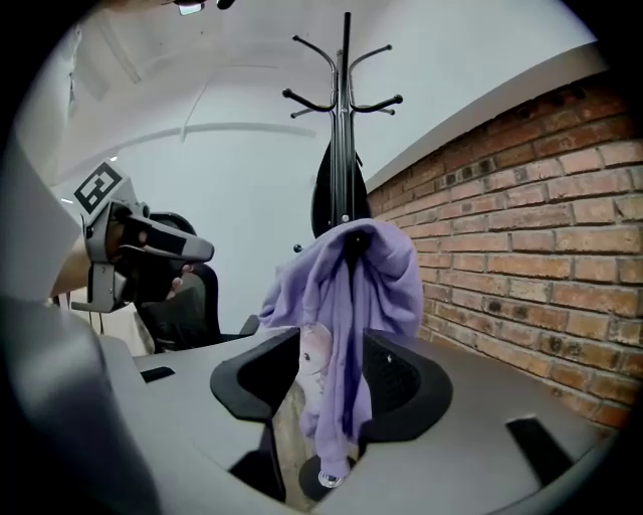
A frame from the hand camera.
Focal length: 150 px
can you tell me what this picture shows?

a wrist camera view of a purple garment by a dark coat rack, with a brick wall on the right and another hand-held gripper on the left.

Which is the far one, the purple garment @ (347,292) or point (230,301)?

point (230,301)

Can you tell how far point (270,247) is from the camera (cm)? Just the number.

107.3

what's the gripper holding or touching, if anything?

not clear it's gripping, but purple clothing is between the jaws

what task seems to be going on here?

probably hanging up or taking down clothing

